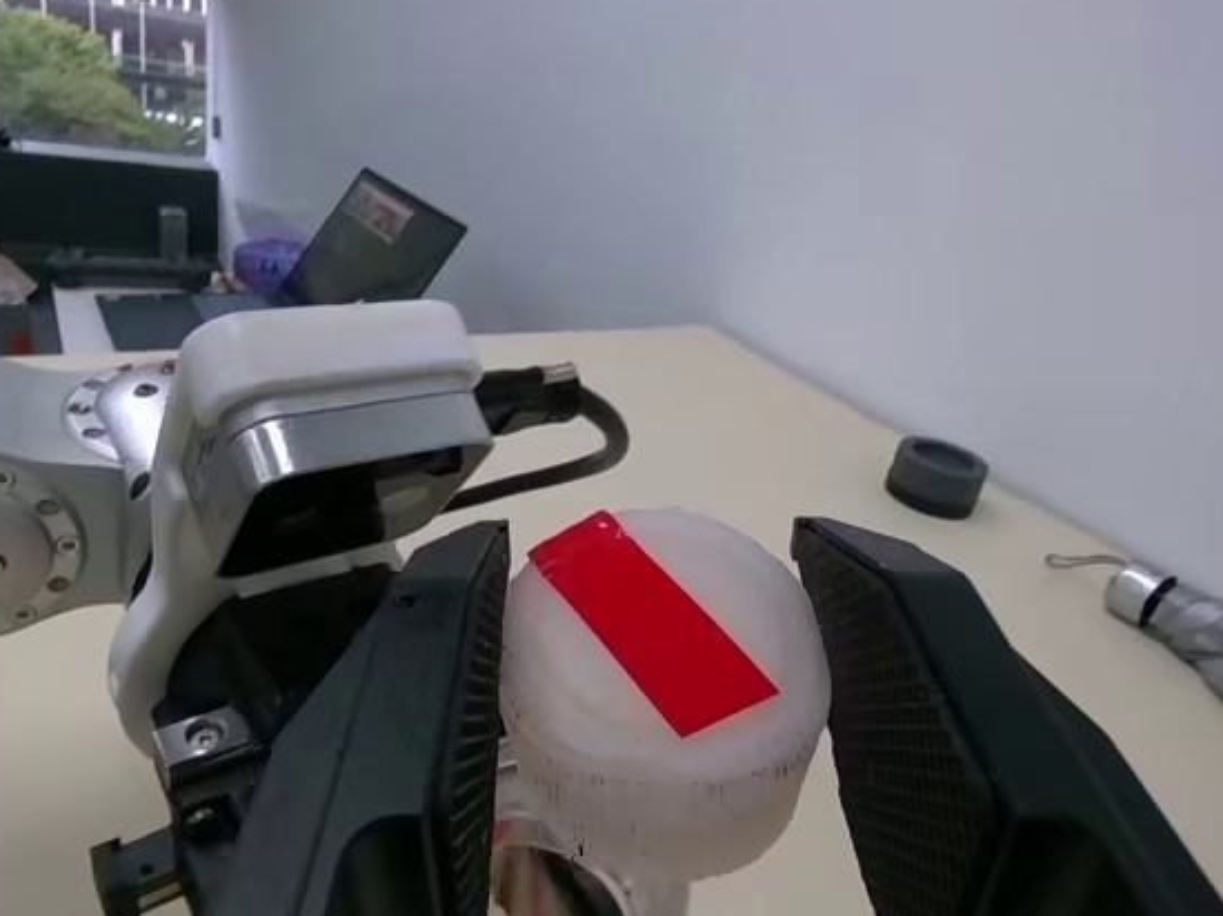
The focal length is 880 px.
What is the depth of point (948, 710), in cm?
6.5
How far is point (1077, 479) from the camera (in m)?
0.649
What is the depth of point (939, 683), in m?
0.068
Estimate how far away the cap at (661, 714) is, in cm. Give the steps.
Real size ≈ 3.8 cm
Edge pixels: (649, 872), (678, 513)
Apparent size = √((678 - 649)² + (872 - 513)²) = 360 px
Depth = focal length · real size / apparent size = 880 · 3.8 / 360 = 9.3 cm
